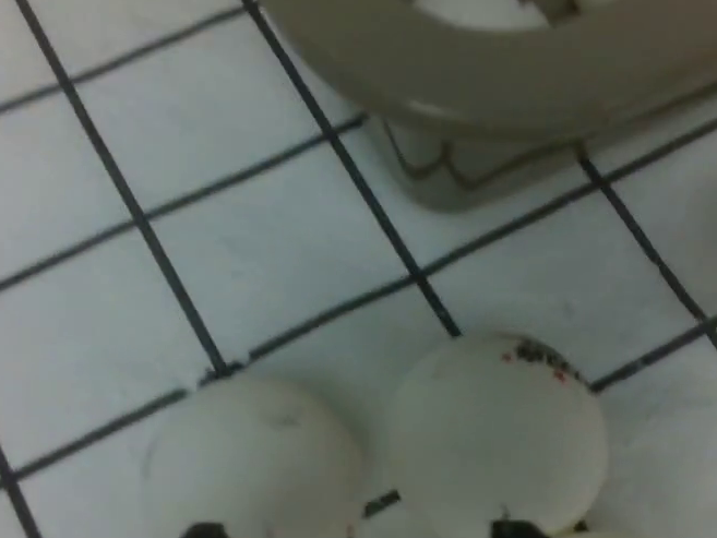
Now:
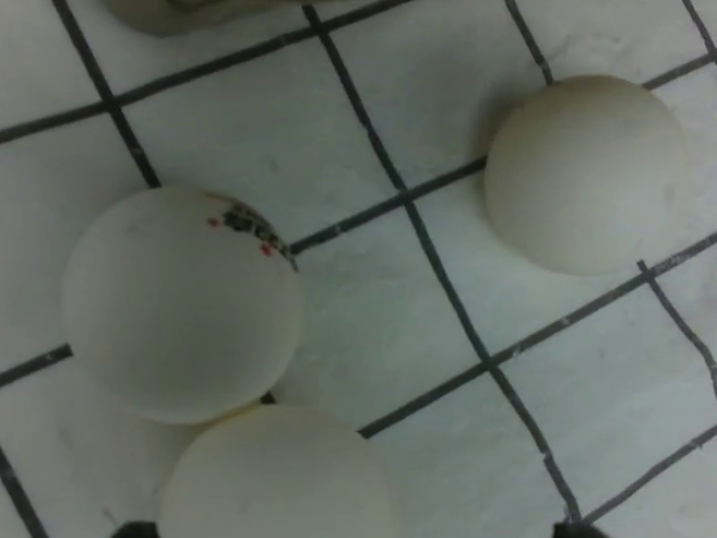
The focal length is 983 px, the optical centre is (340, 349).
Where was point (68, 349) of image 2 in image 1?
[395, 494]
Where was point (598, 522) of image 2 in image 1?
out of view
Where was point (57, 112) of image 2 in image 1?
[374, 288]
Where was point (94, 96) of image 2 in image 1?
[403, 271]
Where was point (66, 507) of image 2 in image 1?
out of view
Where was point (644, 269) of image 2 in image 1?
out of view
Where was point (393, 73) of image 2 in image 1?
[680, 212]
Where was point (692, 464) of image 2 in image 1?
out of view
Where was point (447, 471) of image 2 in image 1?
out of view
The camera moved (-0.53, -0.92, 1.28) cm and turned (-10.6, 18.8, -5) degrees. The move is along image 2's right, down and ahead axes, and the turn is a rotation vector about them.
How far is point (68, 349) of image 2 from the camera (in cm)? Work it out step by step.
Match in image 1: (395, 494)
Lens distortion: small
Corrected for the turn = (395, 494) rotated by (10.6, -18.8, 5) degrees = (61, 301)
Shift in y = 301 − 349 = -48 px
Pixels from centre = 301 − 349 = -48 px
Depth = (focal length × move down − pixels from centre × move ahead) / shift = (983 × (-0.92) − (-48) × 1.28) / (-48) = (-904.36 − (-61.44)) / (-48) = -842.92 / (-48) = 17.6 cm
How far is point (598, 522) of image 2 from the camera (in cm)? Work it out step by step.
Match in image 1: out of view, so can't triangulate
Estimated depth ≈ 20.5 cm
